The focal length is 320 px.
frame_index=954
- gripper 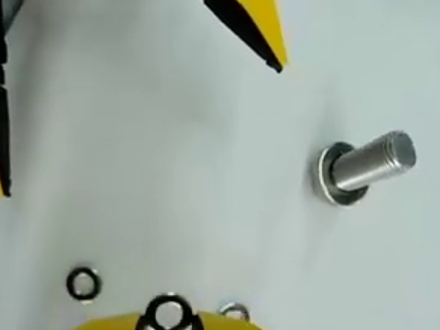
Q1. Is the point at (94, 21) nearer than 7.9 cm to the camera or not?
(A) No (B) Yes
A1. (A)

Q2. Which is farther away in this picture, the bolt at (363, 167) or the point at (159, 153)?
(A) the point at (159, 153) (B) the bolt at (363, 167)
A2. (A)

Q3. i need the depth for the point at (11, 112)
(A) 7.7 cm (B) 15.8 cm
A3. (B)

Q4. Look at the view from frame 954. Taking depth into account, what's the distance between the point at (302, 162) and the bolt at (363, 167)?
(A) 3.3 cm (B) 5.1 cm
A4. (B)

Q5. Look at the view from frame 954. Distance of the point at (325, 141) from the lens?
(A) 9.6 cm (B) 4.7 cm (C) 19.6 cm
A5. (C)

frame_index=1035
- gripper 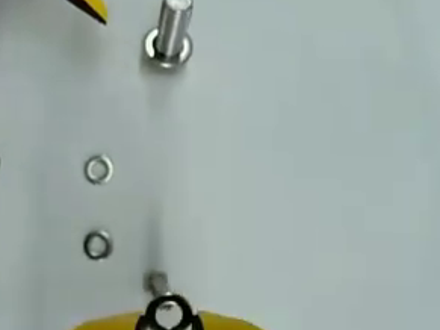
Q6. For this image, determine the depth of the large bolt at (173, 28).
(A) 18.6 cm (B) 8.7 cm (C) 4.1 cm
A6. (A)

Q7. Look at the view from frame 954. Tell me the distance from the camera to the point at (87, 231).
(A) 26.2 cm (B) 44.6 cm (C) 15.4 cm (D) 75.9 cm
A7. (C)

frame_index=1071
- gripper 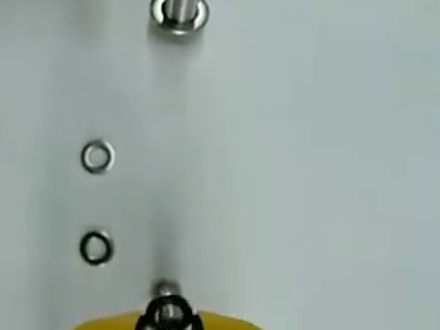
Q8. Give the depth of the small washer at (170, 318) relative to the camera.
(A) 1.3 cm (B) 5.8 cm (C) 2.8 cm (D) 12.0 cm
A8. (D)

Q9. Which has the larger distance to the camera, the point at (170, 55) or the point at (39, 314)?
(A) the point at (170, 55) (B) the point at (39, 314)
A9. (A)

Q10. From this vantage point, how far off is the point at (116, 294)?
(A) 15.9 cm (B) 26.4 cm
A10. (A)

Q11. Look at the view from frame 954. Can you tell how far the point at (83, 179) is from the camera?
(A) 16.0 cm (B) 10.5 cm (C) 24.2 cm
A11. (A)

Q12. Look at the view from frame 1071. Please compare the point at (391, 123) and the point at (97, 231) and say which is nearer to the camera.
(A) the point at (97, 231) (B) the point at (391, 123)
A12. (A)

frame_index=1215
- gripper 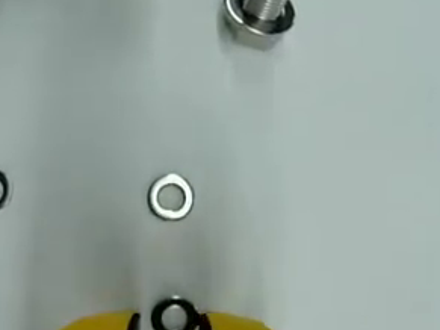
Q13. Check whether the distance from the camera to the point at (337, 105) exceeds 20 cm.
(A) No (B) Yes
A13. (A)

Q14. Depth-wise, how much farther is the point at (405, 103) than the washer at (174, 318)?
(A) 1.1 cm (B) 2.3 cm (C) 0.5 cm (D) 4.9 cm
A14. (D)

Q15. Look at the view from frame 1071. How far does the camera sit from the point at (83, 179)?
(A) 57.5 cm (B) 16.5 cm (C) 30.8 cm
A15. (B)

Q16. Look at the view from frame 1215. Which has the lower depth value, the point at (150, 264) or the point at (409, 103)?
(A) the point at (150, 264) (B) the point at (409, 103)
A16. (A)

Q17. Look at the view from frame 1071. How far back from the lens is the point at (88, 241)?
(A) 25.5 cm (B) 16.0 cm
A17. (B)

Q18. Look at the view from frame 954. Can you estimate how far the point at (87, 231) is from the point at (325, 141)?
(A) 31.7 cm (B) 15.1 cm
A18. (B)

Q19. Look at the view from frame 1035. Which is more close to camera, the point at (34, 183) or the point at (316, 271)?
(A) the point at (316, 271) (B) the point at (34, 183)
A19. (B)

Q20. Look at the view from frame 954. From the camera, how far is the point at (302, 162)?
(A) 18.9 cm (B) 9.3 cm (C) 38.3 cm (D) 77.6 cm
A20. (A)

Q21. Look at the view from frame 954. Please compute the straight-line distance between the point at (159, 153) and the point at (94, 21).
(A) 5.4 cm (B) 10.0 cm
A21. (B)

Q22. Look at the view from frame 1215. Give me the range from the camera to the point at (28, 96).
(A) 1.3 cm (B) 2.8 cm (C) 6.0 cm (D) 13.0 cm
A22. (D)

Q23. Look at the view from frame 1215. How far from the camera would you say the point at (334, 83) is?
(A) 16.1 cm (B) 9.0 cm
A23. (A)

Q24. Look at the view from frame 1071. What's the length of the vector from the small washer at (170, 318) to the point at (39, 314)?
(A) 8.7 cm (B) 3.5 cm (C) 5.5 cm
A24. (A)

